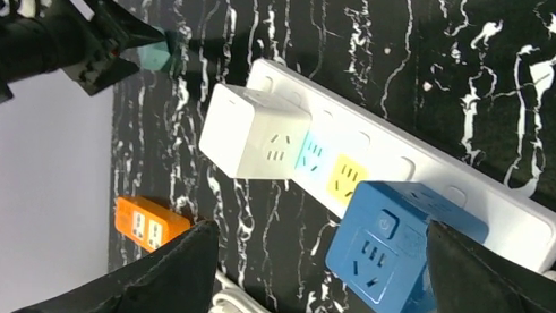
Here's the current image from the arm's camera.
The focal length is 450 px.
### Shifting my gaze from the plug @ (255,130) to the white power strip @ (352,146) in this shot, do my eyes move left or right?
right

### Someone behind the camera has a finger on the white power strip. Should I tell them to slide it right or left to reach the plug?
left

